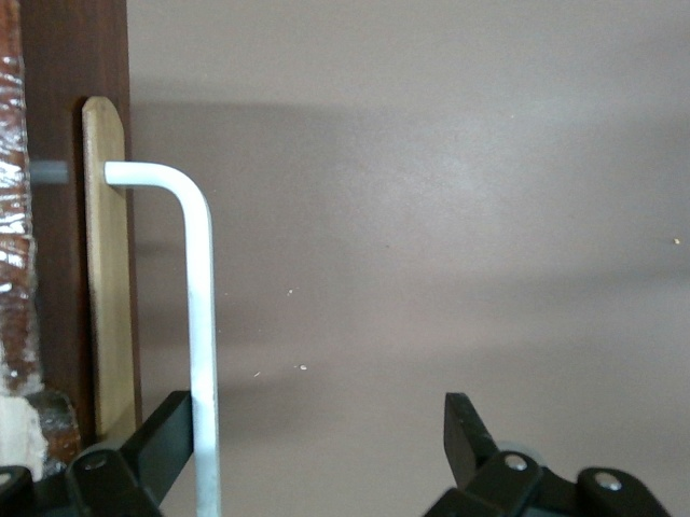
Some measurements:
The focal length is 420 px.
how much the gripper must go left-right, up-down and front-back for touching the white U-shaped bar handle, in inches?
left: 2.5, up: 3.7, back: 0.8

